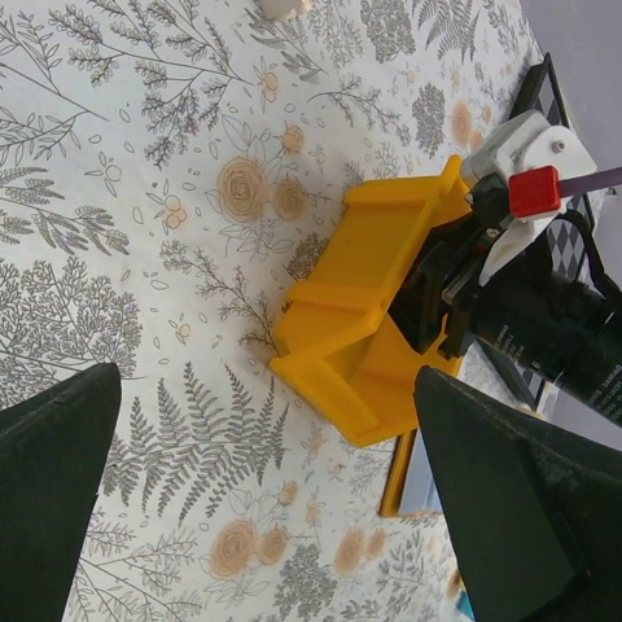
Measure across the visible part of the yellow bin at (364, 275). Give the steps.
Real size ~ 19.3 cm
Edge pixels: (360, 446), (376, 181)
Size in the image = sqrt((376 - 360)**2 + (446 - 181)**2) = 265 px
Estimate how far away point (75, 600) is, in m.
0.266
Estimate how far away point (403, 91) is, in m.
0.415
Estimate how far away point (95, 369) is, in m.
0.133
